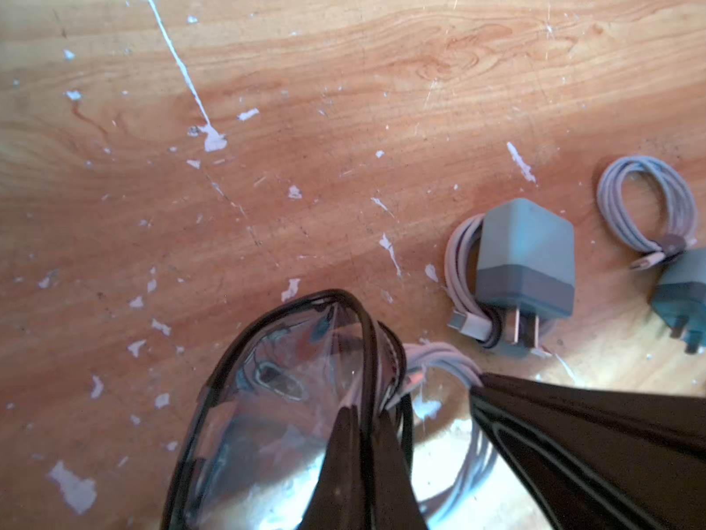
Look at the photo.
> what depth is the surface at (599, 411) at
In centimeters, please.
7.8 cm
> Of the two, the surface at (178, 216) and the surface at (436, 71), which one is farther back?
the surface at (436, 71)
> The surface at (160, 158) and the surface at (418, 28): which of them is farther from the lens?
the surface at (418, 28)
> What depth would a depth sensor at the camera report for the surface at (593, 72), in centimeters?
19.7 cm
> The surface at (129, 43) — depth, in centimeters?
14.2 cm
